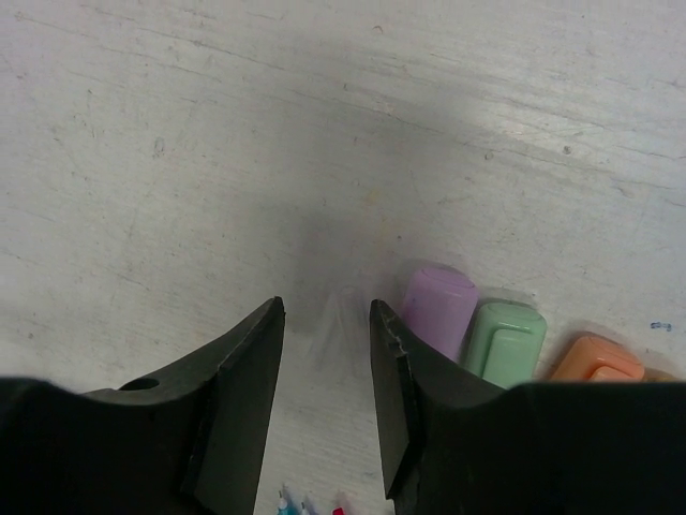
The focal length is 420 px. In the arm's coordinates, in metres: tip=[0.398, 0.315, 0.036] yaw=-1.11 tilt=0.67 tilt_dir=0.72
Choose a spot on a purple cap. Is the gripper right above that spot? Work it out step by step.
Purple cap: at (440, 305)
Spot straight below the gripper: (335, 295)
Offset right in the image ≈ 0.040 m
Offset up in the image ≈ 0.005 m (as if seen from straight overhead; perspective puts the point's pixel below the landing spot)
Image right, in the arm's axes = (cos(yaw), sin(yaw)) = (cos(-1.11), sin(-1.11)) = (0.445, -0.896)
Image up, in the arm's axes = (-sin(yaw), cos(yaw)) = (0.896, 0.445)
Move = offset right × image right + offset up × image up = 0.040 × (0.445, -0.896) + 0.005 × (0.896, 0.445) = (0.022, -0.034) m
Goal = tip + move = (0.398, 0.315) + (0.022, -0.034) = (0.420, 0.281) m
Length of the move = √(0.022² + (-0.034)²) = 0.040 m
Lined up (within 0.02 m)? 0.040 ≥ 0.02, so no
